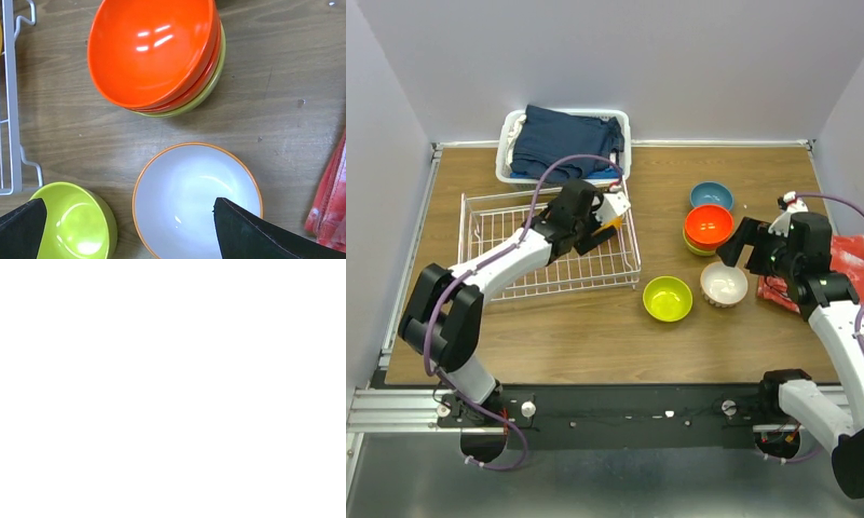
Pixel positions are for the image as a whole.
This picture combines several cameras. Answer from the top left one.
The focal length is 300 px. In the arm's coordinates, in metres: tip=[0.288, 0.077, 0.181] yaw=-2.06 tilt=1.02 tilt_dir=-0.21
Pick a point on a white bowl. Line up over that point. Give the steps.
White bowl: pixel (197, 206)
Spot straight below the gripper: (200, 197)
Offset right in the picture ≈ -0.003 m
Offset up in the picture ≈ -0.009 m
Picture right, in the arm's axes = (cos(yaw), sin(yaw)) = (cos(-2.06), sin(-2.06)) = (-0.470, -0.883)
Picture up, in the arm's axes = (-sin(yaw), cos(yaw)) = (0.883, -0.470)
Move = offset right × picture right + offset up × picture up = -0.003 × (-0.470, -0.883) + (-0.009) × (0.883, -0.470) = (-0.007, 0.007) m
Target = tip + move = (0.288, 0.077) + (-0.007, 0.007) = (0.281, 0.084) m
Length of the move = √((-0.007)² + 0.007²) = 0.010 m
Lined up before moving (within 0.02 m)? 0.010 < 0.02, so yes
